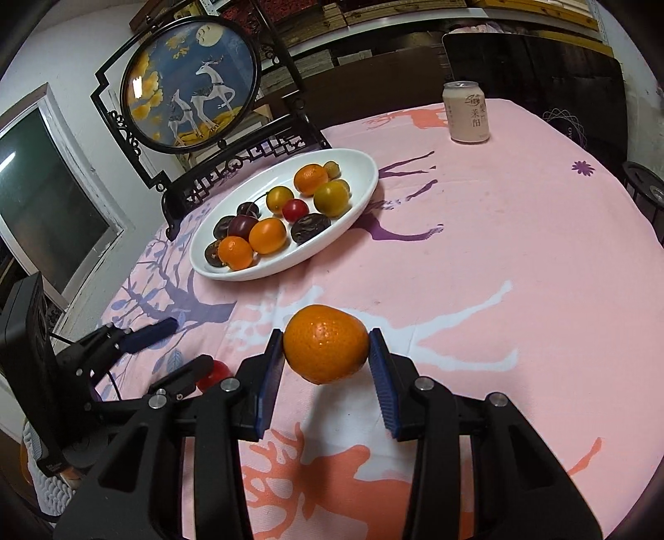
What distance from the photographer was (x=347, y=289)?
0.681 ft

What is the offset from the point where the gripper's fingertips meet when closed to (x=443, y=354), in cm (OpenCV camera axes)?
(7.0, 1.5, 1.2)

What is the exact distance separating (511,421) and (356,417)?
0.101 metres

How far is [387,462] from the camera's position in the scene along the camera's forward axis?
0.110 m

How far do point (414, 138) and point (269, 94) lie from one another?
100.3cm

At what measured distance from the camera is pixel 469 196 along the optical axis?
8.83 inches

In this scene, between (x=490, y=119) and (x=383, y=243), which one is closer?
(x=383, y=243)

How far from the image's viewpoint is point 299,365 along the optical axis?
10.8 centimetres

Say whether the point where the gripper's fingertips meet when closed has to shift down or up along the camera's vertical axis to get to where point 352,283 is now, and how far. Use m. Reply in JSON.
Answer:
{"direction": "up", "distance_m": 0.027}

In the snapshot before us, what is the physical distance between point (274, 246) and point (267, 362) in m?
0.176

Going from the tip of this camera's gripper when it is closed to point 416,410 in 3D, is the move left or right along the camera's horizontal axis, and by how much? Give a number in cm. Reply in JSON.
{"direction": "right", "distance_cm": 2.6}

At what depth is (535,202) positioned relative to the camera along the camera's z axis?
0.599 feet

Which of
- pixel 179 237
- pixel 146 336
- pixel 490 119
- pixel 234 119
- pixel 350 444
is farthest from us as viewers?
pixel 179 237

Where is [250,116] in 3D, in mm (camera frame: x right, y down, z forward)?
(-393, -771, 1067)

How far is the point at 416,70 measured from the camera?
772mm

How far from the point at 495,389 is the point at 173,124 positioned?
618 mm

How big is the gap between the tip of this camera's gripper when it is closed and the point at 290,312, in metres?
0.090

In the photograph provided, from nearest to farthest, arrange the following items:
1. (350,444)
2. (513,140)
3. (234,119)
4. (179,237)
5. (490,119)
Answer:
(350,444)
(513,140)
(490,119)
(234,119)
(179,237)

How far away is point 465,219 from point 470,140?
0.605 ft

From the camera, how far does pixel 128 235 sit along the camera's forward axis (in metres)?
1.060

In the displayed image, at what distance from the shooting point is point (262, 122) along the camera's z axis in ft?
3.519

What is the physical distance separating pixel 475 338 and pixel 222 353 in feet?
0.672

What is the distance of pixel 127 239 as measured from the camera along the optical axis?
1.056 m

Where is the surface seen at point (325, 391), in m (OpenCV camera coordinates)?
(-0.002, 0.078, 0.154)

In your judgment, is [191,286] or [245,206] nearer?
[191,286]

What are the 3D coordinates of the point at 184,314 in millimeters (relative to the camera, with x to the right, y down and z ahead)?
(-176, 52, 272)
